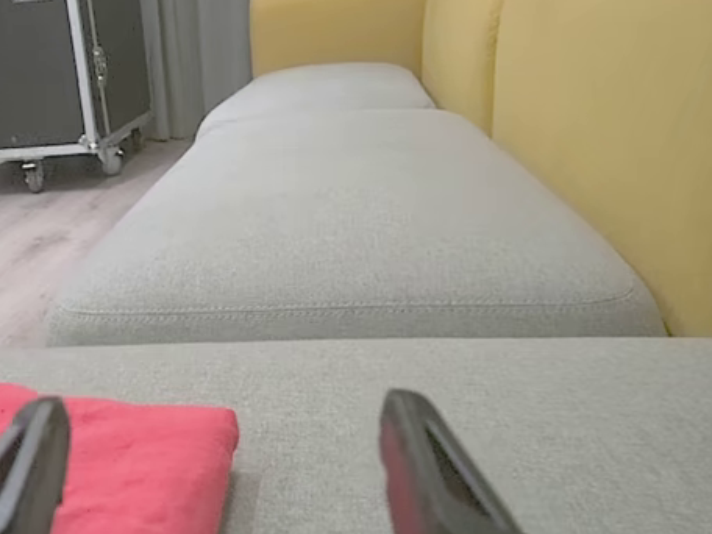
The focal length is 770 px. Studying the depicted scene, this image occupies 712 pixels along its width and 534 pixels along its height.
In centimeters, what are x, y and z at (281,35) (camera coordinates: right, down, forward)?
(-26.8, -80.4, 278.6)

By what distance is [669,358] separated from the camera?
46.8 centimetres

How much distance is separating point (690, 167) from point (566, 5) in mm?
507

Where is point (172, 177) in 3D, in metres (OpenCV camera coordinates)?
(-0.258, -0.127, 1.077)

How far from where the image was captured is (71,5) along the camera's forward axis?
97.54 inches

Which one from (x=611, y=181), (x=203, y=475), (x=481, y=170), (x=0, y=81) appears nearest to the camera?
(x=203, y=475)

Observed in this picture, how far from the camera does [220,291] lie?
2.184ft

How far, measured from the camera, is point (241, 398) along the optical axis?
0.391 m

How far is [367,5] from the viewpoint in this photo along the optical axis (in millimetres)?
2740

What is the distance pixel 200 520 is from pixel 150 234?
0.570 m

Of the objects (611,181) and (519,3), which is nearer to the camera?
(611,181)

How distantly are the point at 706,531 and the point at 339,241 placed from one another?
47.1 centimetres

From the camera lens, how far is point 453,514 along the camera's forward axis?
0.277ft

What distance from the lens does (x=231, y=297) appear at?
2.164ft

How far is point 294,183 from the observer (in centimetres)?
93.8

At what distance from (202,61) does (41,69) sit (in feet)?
3.853

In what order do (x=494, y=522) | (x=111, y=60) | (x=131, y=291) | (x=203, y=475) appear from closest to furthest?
(x=494, y=522) < (x=203, y=475) < (x=131, y=291) < (x=111, y=60)

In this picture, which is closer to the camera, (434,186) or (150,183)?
(434,186)

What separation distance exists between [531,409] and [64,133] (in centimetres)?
252.7

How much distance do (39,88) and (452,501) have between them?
2.767 m

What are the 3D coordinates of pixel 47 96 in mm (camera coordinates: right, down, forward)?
(-1047, -590, 2563)

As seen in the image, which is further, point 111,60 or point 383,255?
point 111,60

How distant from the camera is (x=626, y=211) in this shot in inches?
32.87
